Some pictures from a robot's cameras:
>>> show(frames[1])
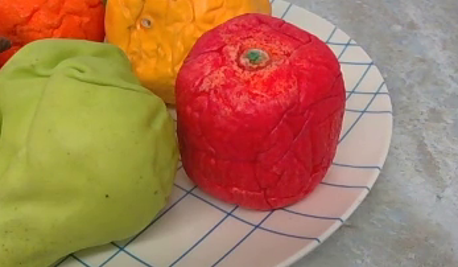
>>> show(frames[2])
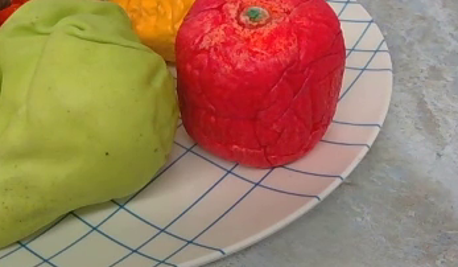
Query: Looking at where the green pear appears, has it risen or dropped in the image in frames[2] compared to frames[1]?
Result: Risen.
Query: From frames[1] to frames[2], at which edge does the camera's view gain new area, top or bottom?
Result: Bottom.
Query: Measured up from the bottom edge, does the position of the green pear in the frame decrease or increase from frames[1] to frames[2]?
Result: Increase.
